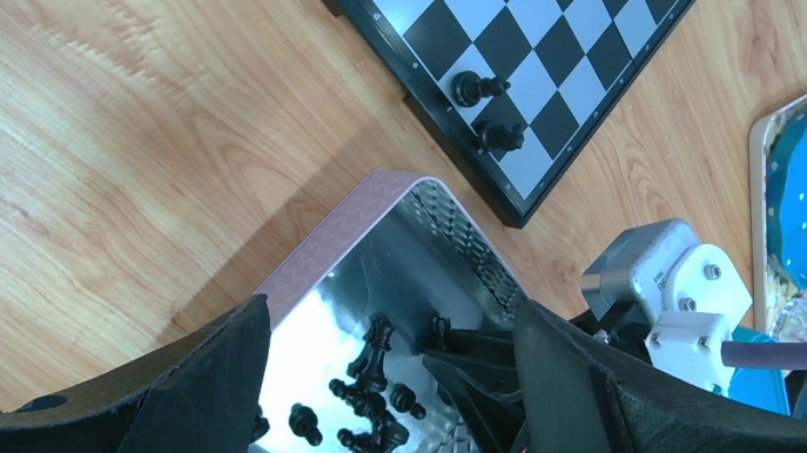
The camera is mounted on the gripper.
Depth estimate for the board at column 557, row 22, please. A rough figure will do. Estimated at 31 cm.
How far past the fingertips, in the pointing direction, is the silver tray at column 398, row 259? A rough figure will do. Something like 10 cm.
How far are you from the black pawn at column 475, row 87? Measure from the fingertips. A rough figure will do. 17 cm, roughly.
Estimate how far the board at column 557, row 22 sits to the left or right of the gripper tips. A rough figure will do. Something like 10 cm to the right.
